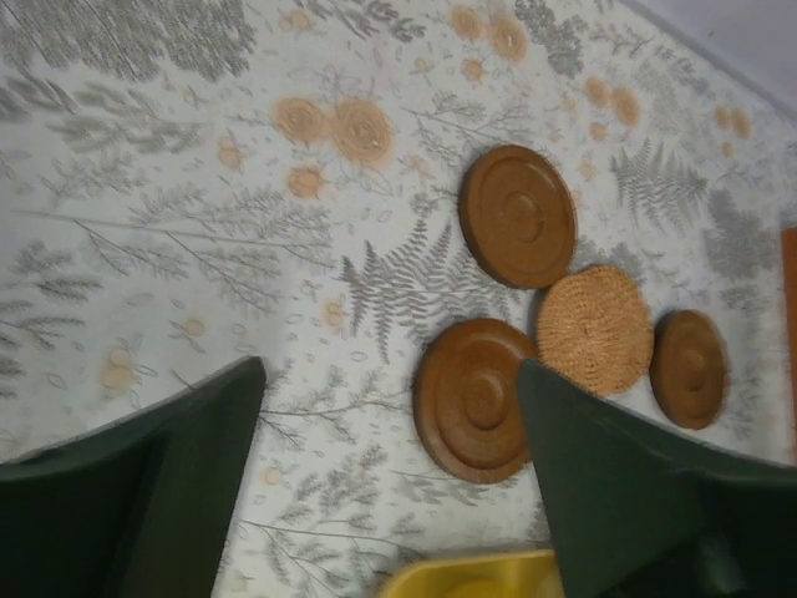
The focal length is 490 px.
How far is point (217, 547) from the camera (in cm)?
11.3
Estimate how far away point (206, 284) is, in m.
0.255
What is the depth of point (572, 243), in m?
0.381
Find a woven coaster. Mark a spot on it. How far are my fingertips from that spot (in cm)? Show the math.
Where the fingertips would meet: at (389, 366), depth ≈ 14.9 cm
Woven coaster: at (593, 323), depth ≈ 37.7 cm
Forward = object depth − fingertip depth = 37.7 − 14.9 = 22.8 cm
Right of the fingertips ≈ 15.3 cm
Down from the fingertips ≈ -0.5 cm
Straight-line distance = √(forward² + right² + down²) = √(22.8² + 15.3² + (-0.5)²) = 27.5 cm
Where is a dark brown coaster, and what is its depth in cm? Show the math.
Pixel: (688, 370)
Edges: (688, 310), (688, 427)
Size in pixels = 427 − 310 = 117 px
Actual size ≈ 10.6 cm
Depth = focal length × actual size ÷ size in pixels = 490 × 10.6 ÷ 117 = 44.4 cm
